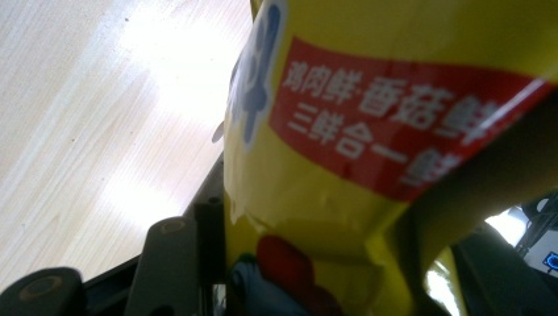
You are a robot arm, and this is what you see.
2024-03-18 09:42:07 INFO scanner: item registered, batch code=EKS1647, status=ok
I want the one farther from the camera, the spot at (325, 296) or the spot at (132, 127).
the spot at (132, 127)
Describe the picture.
A shiny yellow food packet with a red label and white Chinese writing is seen close up, with black gripper parts below it and a pale wood-grain surface to the left.
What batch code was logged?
The batch code logged was EKS1647.
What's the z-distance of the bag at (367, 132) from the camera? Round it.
0.05 metres
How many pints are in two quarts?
Four pints
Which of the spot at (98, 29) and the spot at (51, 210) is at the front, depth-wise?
the spot at (98, 29)
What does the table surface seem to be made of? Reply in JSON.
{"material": "wood"}
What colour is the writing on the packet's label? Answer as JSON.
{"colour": "white"}
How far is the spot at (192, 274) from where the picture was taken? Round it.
0.06 metres
